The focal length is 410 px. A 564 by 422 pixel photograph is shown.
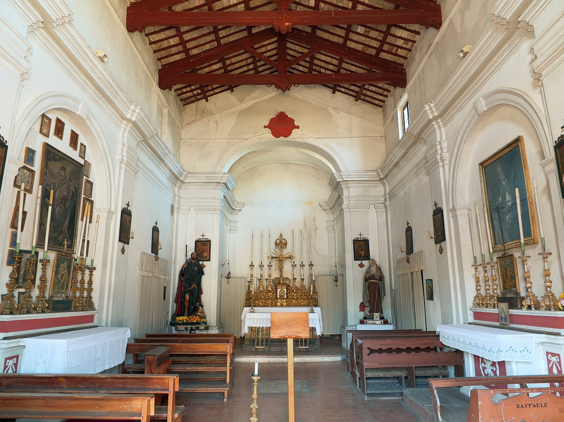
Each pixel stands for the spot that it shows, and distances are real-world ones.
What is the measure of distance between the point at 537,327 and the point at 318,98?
981 cm

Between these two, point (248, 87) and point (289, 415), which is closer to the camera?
point (289, 415)

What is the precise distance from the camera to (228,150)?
12.8 m

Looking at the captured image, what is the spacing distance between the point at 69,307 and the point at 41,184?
6.15 feet

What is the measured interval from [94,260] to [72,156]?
175cm

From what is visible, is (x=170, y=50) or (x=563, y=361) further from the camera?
(x=170, y=50)

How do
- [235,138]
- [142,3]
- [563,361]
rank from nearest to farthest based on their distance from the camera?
[563,361], [142,3], [235,138]

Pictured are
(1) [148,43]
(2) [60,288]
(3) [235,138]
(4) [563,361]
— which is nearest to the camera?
(4) [563,361]

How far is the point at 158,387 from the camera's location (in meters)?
3.78

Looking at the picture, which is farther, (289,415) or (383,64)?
(383,64)

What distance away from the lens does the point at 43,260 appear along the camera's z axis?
5.17m

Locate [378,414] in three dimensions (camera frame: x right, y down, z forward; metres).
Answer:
(1.36, 2.86, 5.71)

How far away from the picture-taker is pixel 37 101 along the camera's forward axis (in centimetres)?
528

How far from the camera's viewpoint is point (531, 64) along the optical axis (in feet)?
16.9

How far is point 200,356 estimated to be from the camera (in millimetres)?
7855

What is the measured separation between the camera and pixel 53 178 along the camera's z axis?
5.84 m

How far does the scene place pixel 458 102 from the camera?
731 centimetres

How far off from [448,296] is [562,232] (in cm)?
322

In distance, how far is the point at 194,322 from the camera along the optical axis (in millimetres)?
10773

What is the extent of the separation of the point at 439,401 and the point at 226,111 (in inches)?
425

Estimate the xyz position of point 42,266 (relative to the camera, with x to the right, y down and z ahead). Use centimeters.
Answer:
(-323, 75, 548)

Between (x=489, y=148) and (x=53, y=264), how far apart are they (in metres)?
7.02

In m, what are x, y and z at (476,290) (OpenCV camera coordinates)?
(3.26, 1.33, 6.78)
